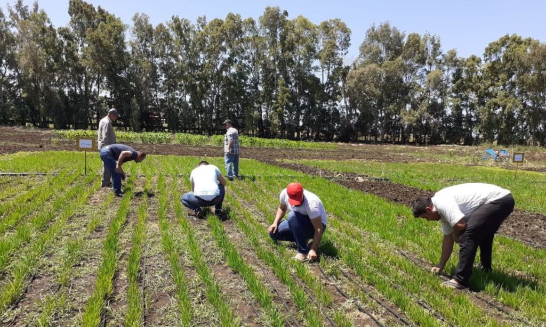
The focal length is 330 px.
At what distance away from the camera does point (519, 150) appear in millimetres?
33281

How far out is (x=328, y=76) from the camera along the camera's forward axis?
46875 millimetres

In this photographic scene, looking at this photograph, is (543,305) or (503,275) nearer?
(543,305)

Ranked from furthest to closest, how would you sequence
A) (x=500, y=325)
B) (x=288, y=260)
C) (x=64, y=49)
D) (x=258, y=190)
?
(x=64, y=49) > (x=258, y=190) > (x=288, y=260) > (x=500, y=325)

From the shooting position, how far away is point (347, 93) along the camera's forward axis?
43.7 m

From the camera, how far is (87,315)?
9.29 feet

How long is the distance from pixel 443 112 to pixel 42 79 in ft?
171

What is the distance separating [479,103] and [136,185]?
1925 inches

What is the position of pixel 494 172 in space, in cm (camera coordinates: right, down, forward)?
(1057, 42, 1575)

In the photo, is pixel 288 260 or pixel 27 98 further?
pixel 27 98

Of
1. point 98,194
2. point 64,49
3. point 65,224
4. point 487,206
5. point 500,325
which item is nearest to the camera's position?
point 500,325

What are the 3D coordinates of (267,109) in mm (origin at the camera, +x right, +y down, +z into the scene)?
(-784, -7502, 46094)

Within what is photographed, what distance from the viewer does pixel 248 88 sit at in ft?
151

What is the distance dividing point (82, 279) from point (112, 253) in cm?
51

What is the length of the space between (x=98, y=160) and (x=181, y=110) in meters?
34.0

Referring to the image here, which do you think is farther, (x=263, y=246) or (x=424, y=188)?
(x=424, y=188)

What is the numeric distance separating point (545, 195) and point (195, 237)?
10.2m

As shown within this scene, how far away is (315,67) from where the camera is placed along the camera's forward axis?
4578 centimetres

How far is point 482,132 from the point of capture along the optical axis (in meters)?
43.9

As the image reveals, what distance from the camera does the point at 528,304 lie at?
3303 millimetres

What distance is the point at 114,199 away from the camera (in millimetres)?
6992

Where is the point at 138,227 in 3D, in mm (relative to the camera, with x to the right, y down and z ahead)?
(-2091, 990, 5113)

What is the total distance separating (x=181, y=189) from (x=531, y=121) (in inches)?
1888
